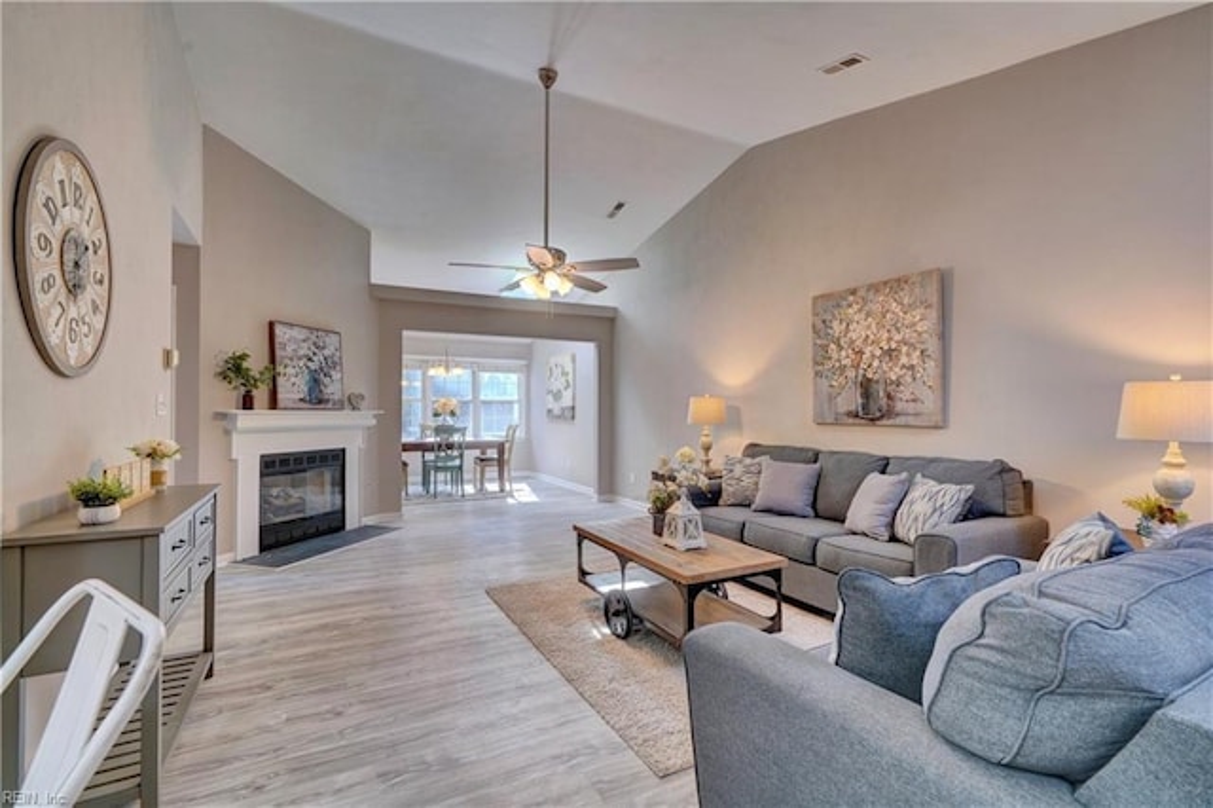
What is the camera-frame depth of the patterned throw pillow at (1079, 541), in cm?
186.5
